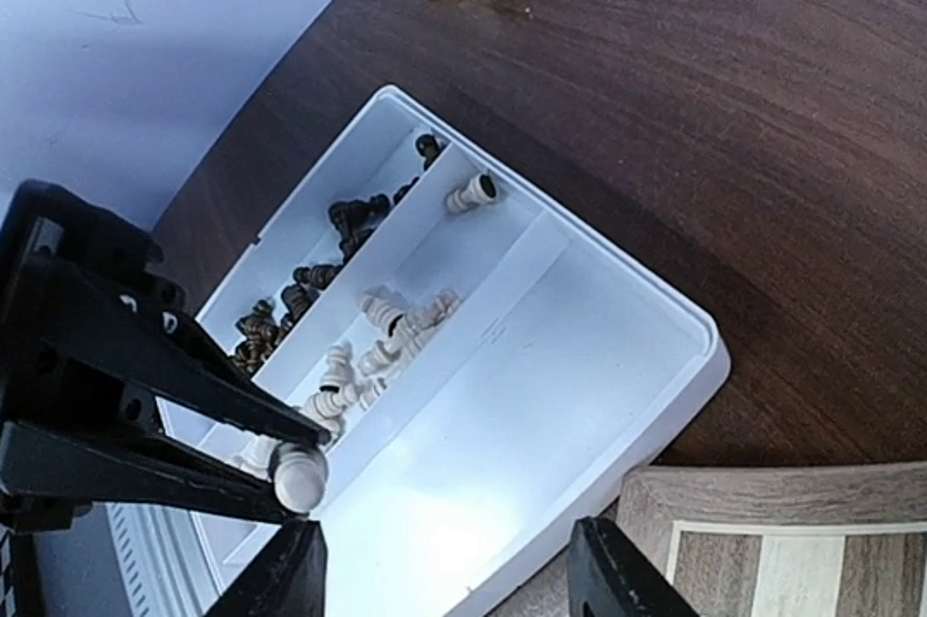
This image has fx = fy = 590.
I need to point straight at the square checked wooden chessboard at x=867, y=588. How much left/right, how much up/down?
Answer:
13.6 cm right and 6.7 cm down
If the gripper were to line up with the white two-compartment tray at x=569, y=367, would it shift left or right?
Answer:
right
How far ahead of your fingertips is the square checked wooden chessboard at x=867, y=588, counting only the way the gripper faces?
Answer:
approx. 1.1 cm
